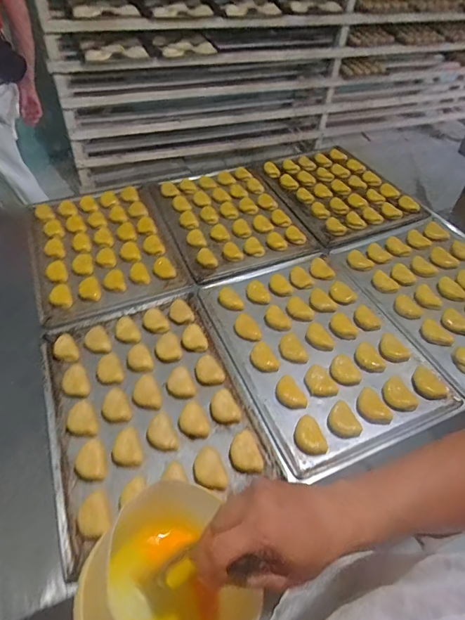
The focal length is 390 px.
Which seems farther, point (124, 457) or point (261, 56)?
point (261, 56)

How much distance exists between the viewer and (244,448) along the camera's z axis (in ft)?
2.010

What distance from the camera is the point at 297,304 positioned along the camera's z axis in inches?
32.66

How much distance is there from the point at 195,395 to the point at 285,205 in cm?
63.6

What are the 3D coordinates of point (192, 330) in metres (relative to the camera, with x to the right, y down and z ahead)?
(-0.080, 0.042, 0.791)

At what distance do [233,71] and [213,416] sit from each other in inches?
76.95

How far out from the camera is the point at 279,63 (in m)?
2.002

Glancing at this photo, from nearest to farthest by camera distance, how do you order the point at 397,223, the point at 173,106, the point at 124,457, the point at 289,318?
1. the point at 124,457
2. the point at 289,318
3. the point at 397,223
4. the point at 173,106

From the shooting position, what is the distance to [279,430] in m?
0.654

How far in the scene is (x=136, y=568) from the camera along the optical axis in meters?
0.425

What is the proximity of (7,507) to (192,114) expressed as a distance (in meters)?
2.166

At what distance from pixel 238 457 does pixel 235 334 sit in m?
0.259

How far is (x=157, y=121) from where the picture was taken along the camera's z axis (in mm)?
2200

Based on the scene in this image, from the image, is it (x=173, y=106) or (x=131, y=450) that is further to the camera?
(x=173, y=106)

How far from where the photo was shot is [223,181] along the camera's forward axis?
3.845 ft

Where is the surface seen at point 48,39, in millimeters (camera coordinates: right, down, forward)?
(-770, -1131, 1650)

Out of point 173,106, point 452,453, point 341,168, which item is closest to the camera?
point 452,453

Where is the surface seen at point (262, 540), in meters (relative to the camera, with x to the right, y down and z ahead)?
(0.024, 0.187, 0.320)

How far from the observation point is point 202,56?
73.52 inches

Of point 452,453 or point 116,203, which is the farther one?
point 116,203

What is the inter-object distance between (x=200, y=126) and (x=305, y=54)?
68.2cm

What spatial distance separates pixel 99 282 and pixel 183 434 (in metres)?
0.419

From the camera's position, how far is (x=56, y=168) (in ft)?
7.678
